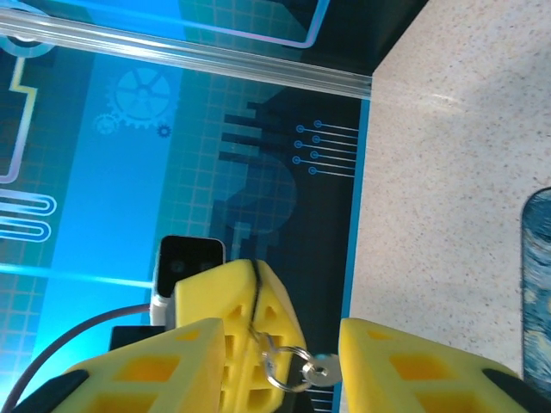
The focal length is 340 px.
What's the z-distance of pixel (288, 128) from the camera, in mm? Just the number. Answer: 760
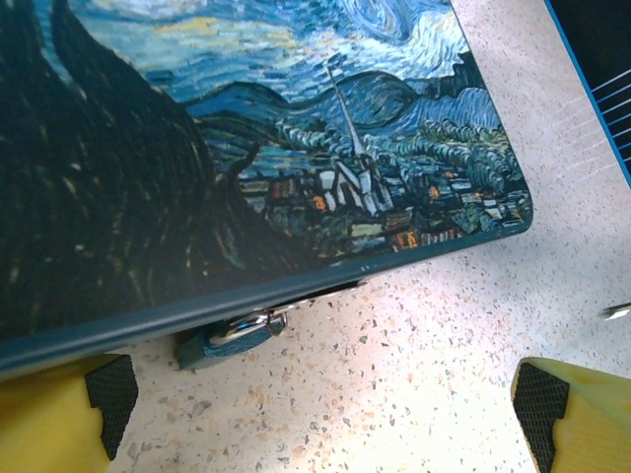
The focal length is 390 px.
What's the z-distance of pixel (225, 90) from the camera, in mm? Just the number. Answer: 66
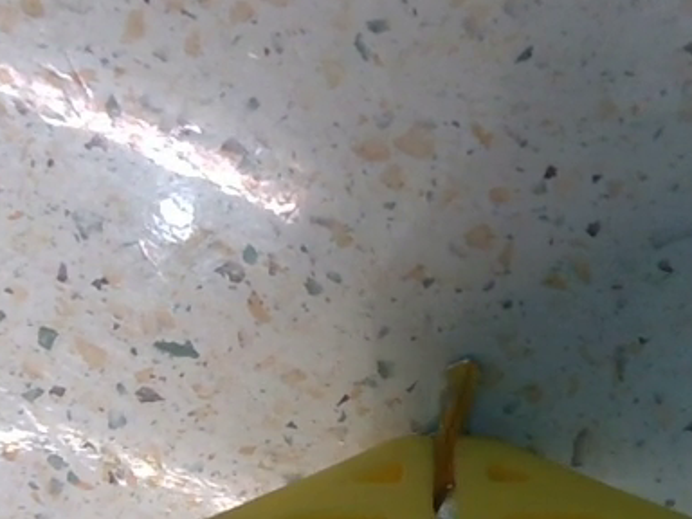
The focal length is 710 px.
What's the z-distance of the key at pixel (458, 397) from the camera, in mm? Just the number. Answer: 91
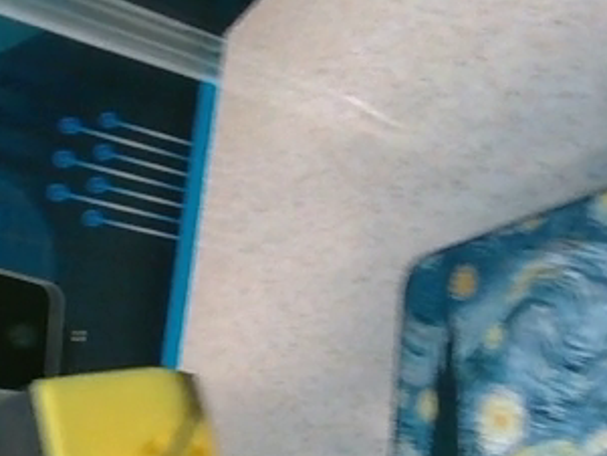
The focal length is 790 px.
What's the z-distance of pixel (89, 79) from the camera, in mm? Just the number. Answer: 866
